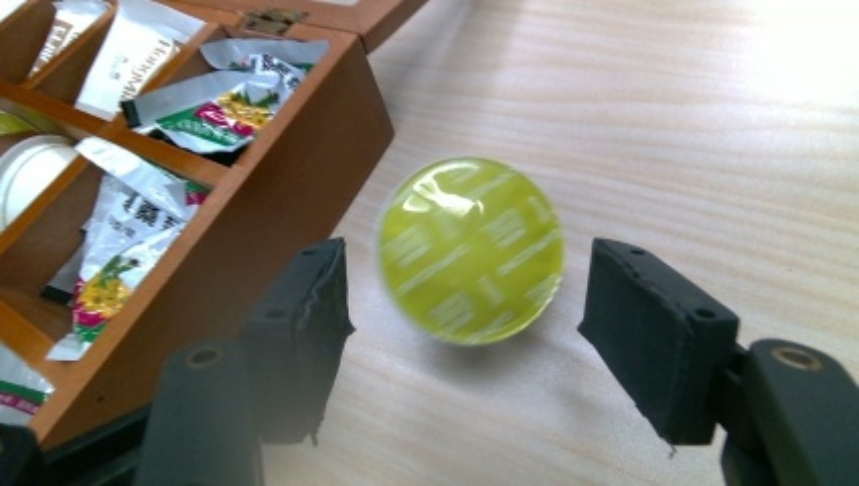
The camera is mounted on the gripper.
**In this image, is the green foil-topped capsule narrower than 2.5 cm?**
no

